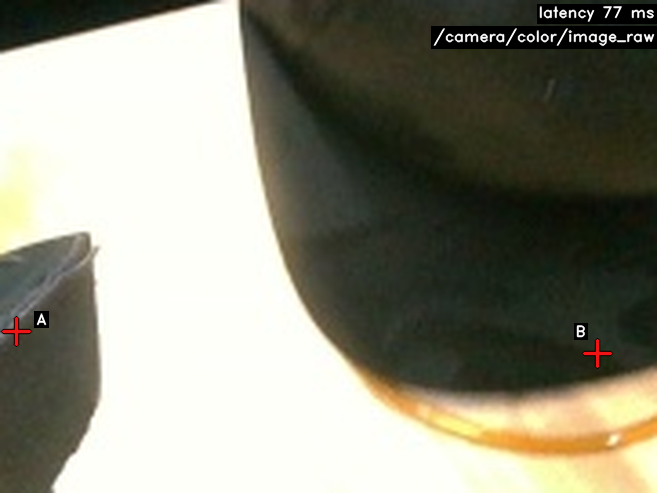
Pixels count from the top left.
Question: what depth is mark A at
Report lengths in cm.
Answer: 7.4 cm

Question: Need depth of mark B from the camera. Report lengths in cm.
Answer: 25.1 cm

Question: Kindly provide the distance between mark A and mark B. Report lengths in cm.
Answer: 21.3 cm

